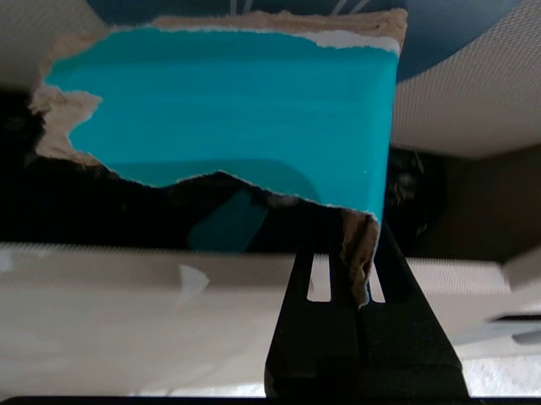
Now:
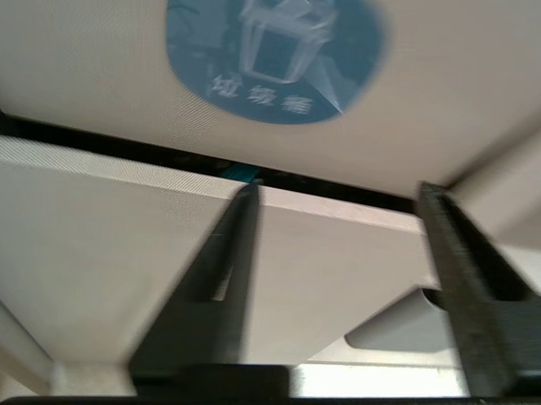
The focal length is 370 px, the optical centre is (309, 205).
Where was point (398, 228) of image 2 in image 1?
[464, 290]
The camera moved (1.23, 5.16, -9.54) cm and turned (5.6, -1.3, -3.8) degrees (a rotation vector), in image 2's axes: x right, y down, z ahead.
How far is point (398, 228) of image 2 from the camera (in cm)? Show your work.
Same point in image 1: (464, 290)
Lens distortion: small
With the camera's turn undone = (464, 290) rotated by (-5.6, 1.3, 3.8) degrees = (471, 341)
Disparity in y = 341 − 228 = 113 px
Pixels from centre = 341 − 205 = 136 px
Depth = (focal length × move down − pixels from centre × move ahead) / disparity = (370 × 5.16 − 136 × (-9.54)) / 113 = (1909.2 − (-1297.44)) / 113 = 3206.64 / 113 = 28.4 cm
